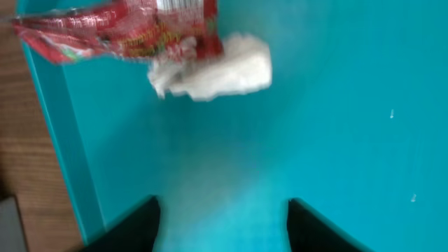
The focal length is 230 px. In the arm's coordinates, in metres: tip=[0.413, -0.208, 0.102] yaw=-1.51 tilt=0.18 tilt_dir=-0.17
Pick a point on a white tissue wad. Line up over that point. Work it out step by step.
White tissue wad: pixel (234, 74)
Going straight down, the gripper lands at: (219, 132)
Offset right in the image ≈ 0.008 m
Offset up in the image ≈ 0.051 m
Image right, in the arm's axes = (cos(yaw), sin(yaw)) = (cos(-1.51), sin(-1.51)) = (0.061, -0.998)
Image up, in the arm's axes = (-sin(yaw), cos(yaw)) = (0.998, 0.061)
Move = offset right × image right + offset up × image up = 0.008 × (0.061, -0.998) + 0.051 × (0.998, 0.061) = (0.051, -0.005) m
Goal = tip + move = (0.413, -0.208) + (0.051, -0.005) = (0.464, -0.213) m
Distance to move = √(0.051² + (-0.005)²) = 0.051 m
Lined up to begin with (within 0.02 m)? 0.051 ≥ 0.02, so no
